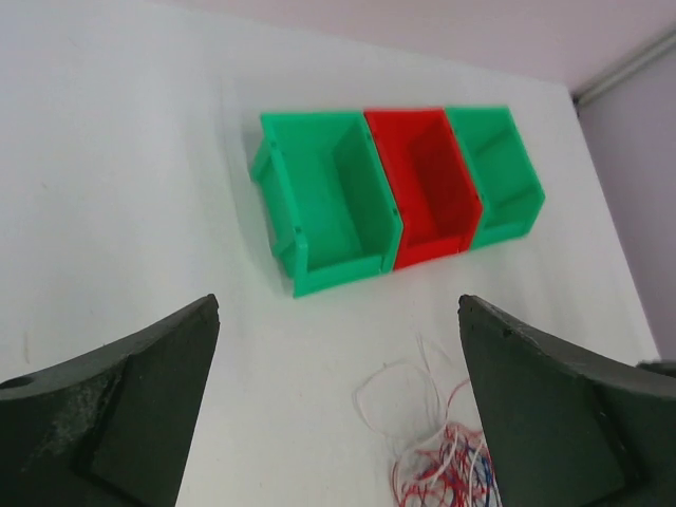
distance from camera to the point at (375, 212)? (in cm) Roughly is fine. about 45cm
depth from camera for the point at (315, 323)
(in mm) about 443mm
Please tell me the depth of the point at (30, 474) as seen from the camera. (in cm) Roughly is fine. about 6cm
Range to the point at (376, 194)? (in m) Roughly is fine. about 0.45m
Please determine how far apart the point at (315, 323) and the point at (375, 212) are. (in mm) about 139mm
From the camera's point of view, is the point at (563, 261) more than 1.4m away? nope
